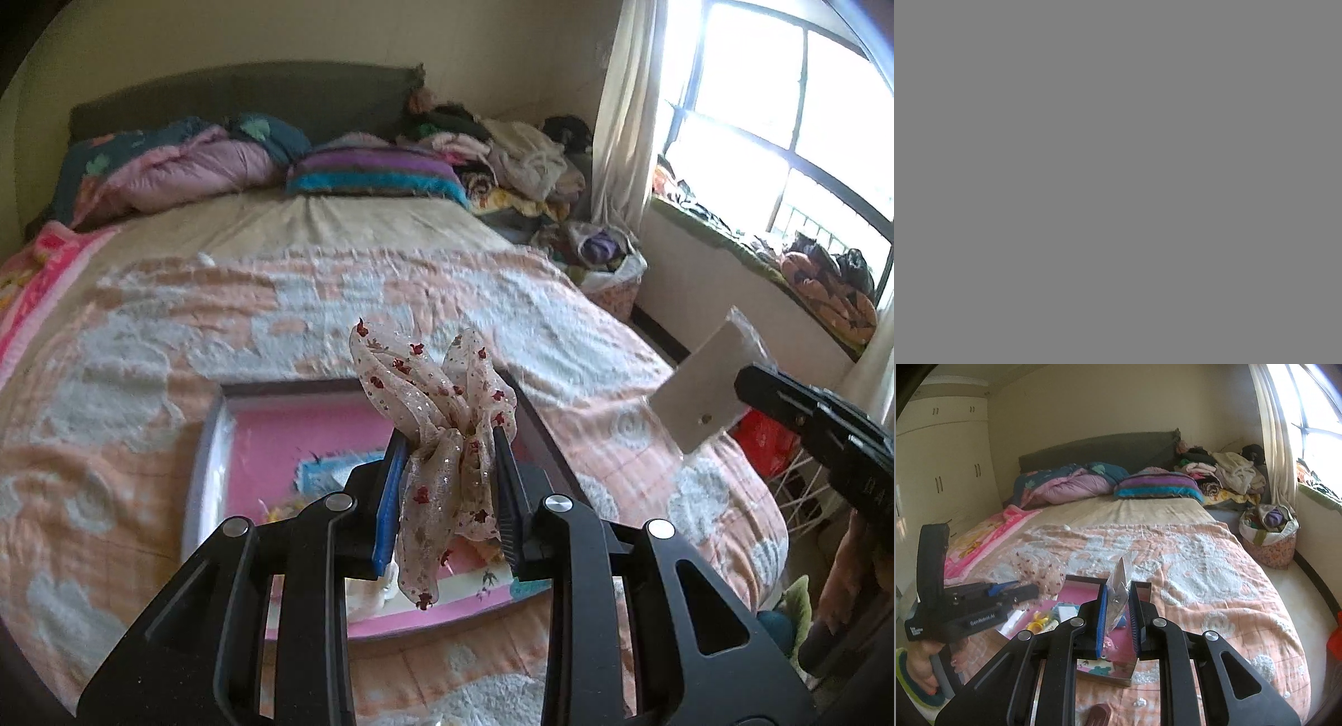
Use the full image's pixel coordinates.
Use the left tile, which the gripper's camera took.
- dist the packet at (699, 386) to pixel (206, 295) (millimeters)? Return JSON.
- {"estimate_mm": 562}
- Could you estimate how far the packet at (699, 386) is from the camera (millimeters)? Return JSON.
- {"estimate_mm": 124}
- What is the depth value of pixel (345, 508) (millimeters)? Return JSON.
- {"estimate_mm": 74}
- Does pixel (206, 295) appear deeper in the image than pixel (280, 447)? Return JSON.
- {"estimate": true}
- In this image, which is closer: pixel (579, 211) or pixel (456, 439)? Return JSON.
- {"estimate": "pixel (456, 439)"}
